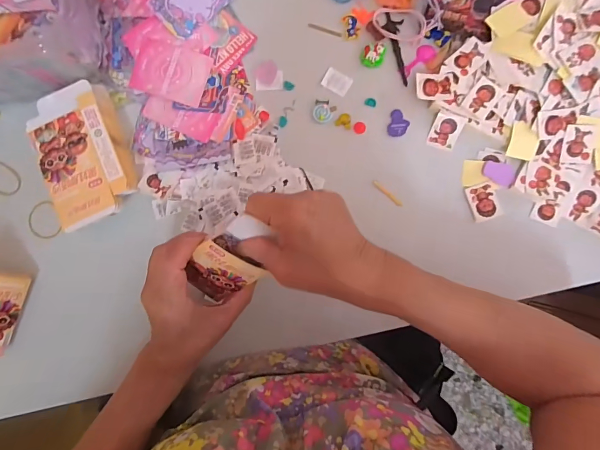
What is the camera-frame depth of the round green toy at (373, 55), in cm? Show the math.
Edges: (359, 55), (385, 55)
True span across the view ~ 2.9 cm
Apparent span = 385 - 359 = 26 px
Focal length ~ 350 px
Depth = focal length * true span / apparent span = 350 * 2.9 / 26 = 39.0 cm
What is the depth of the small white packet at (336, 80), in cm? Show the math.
Edges: (324, 74), (349, 89)
True span across the view ~ 3.4 cm
Apparent span = sqrt((349 - 324)**2 + (89 - 74)**2) = 29 px
Depth = focal length * true span / apparent span = 350 * 3.4 / 29 = 41.0 cm
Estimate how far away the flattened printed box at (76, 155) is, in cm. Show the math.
Edges: (60, 90), (106, 216)
True span across the view ~ 15.0 cm
Apparent span = sqrt((106 - 60)**2 + (216 - 90)**2) = 134 px
Depth = focal length * true span / apparent span = 350 * 15.0 / 134 = 39.2 cm
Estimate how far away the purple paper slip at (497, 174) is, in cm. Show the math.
Edges: (481, 172), (516, 172)
True span across the view ~ 3.8 cm
Apparent span = 516 - 481 = 35 px
Depth = focal length * true span / apparent span = 350 * 3.8 / 35 = 38.0 cm
